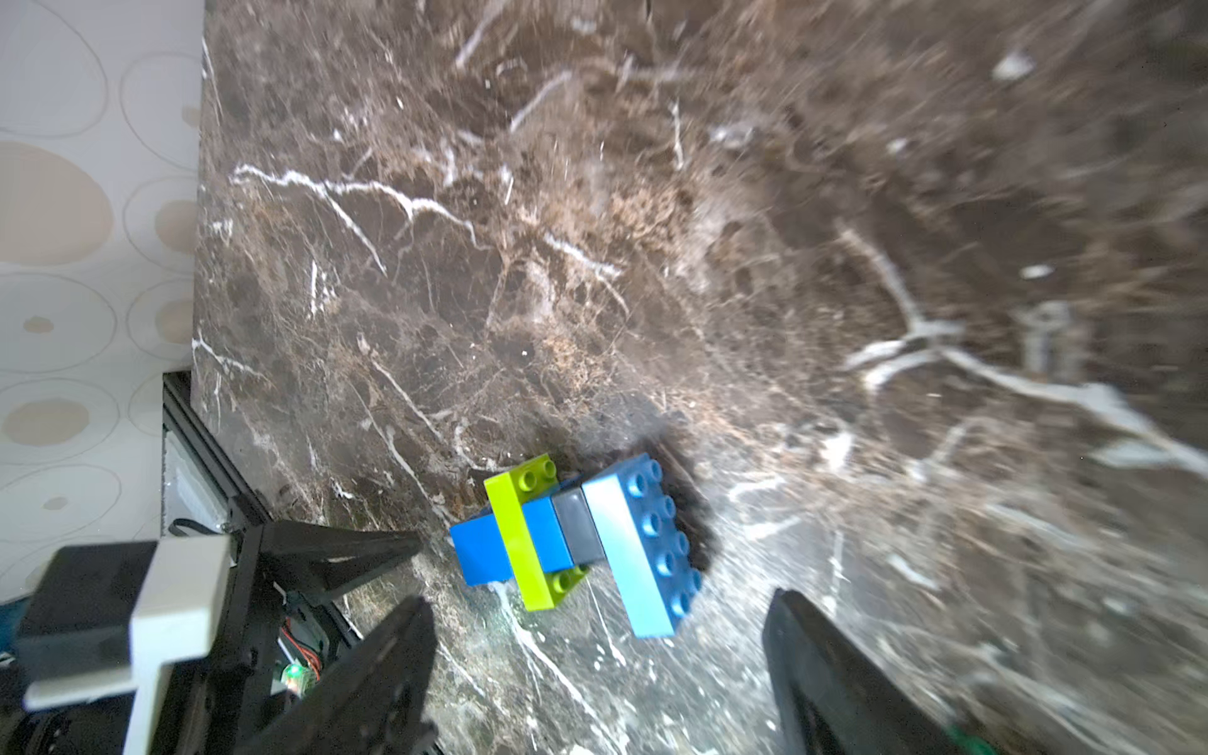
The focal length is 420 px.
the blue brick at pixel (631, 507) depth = 0.174 m
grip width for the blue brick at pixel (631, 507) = 0.035 m
